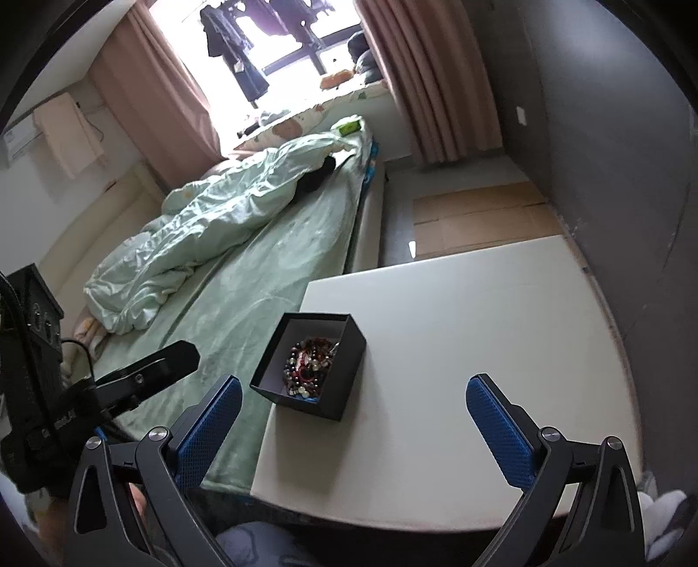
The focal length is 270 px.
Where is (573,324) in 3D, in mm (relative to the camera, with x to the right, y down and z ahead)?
(255, 28, 232)

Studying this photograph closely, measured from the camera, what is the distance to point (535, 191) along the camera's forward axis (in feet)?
3.36

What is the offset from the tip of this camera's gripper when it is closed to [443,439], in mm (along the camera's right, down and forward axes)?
(89, 101, 100)

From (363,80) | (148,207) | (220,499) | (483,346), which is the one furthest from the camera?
(148,207)

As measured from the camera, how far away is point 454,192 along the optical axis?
1.26 m

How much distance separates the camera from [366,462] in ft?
0.80

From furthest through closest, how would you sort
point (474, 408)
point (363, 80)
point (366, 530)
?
point (363, 80) → point (366, 530) → point (474, 408)

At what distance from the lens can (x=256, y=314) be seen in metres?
0.47

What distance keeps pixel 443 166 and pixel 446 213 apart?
0.55m

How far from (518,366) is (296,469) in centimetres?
27.2

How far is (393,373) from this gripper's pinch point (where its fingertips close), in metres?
0.19

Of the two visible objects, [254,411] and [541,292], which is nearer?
[541,292]

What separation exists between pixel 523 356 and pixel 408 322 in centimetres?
15.2

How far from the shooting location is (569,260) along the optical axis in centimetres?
28.1

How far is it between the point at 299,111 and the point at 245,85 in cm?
66.1

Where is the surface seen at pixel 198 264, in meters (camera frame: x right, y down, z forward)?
(-0.518, -0.120, 0.793)

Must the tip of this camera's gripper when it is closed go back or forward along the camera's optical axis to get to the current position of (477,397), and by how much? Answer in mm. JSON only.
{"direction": "back", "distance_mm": 32}

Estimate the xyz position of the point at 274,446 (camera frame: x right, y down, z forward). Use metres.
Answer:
(-0.097, 0.182, 0.290)

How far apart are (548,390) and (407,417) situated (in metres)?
0.15

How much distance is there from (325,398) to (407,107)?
1.56 m

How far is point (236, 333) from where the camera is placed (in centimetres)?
46.1

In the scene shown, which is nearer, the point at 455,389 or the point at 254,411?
the point at 455,389

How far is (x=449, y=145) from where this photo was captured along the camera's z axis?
1326 millimetres

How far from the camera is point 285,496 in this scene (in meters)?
0.24

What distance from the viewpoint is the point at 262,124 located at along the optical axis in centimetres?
174.2

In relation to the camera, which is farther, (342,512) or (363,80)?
(363,80)

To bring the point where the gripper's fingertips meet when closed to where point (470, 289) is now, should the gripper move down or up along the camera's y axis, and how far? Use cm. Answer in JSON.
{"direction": "up", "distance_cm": 5.1}
